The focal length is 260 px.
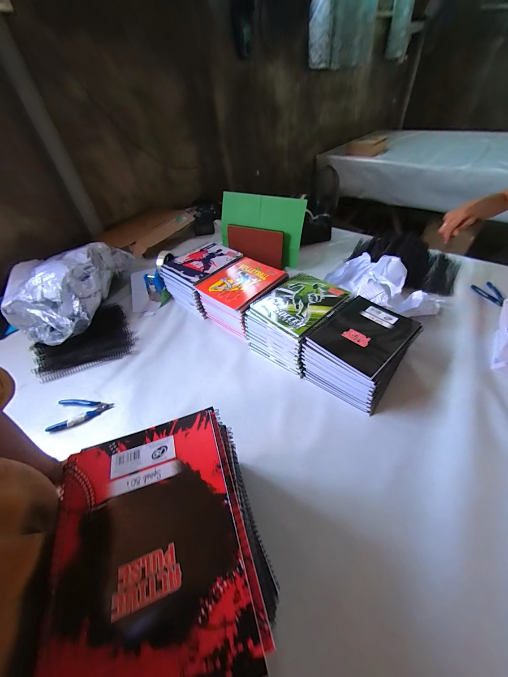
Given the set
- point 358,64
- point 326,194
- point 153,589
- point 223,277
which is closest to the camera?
point 153,589

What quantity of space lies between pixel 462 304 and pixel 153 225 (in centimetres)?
114.1

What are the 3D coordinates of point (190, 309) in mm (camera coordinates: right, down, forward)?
(-189, -87, 772)

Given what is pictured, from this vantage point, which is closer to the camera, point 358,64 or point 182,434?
point 182,434

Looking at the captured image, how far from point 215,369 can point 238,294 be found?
7.60 inches

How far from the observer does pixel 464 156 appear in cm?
169.0

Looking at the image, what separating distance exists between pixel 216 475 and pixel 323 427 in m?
0.315

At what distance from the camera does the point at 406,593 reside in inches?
13.79

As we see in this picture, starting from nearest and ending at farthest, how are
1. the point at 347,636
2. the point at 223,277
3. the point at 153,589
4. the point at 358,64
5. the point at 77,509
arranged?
1. the point at 153,589
2. the point at 77,509
3. the point at 347,636
4. the point at 223,277
5. the point at 358,64

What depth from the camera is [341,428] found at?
50.4 cm

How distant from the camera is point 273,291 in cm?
64.6

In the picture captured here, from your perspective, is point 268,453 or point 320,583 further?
point 268,453

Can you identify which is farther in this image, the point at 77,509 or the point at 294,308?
the point at 294,308

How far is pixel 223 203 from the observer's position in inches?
32.80

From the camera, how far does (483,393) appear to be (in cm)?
53.3

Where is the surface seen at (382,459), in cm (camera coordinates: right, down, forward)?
(22.8, 21.5, 46.0)

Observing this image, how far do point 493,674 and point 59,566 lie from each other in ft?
1.566

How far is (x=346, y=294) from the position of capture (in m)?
0.627

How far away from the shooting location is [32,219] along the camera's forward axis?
1.050 metres

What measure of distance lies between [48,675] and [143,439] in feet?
0.516

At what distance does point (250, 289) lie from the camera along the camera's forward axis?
2.138 feet

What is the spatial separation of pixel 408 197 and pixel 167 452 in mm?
2301

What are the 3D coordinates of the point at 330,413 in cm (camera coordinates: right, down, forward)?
(15.4, 15.3, 52.4)
